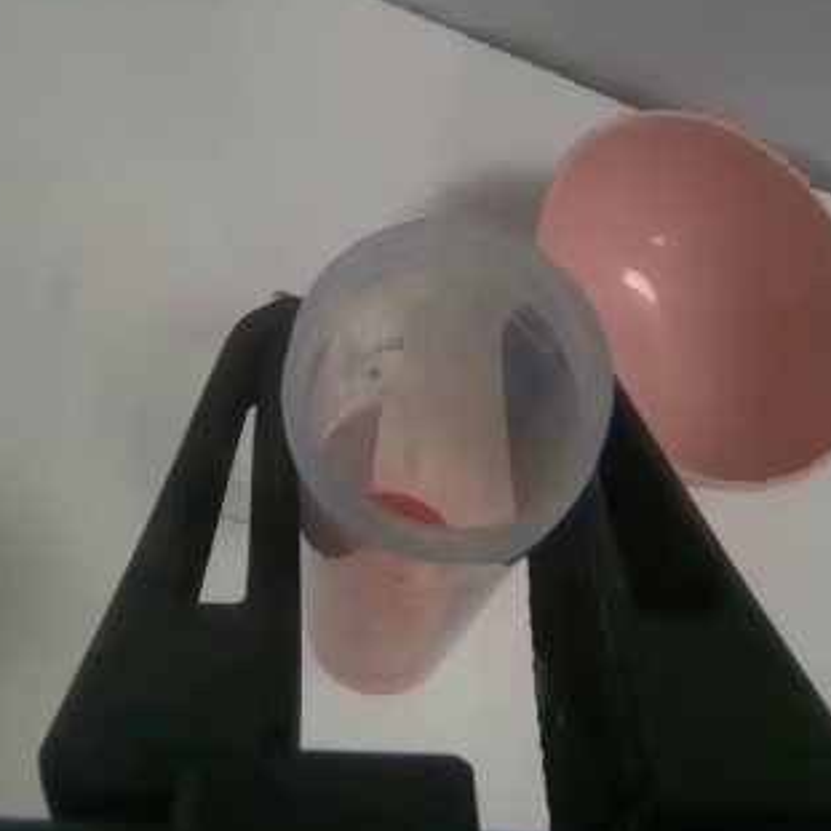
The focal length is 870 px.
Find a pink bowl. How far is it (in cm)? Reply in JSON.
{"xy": [693, 233], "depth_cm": 37.4}
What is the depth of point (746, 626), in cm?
7.5
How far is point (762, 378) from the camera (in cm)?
36.7
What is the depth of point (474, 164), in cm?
39.3
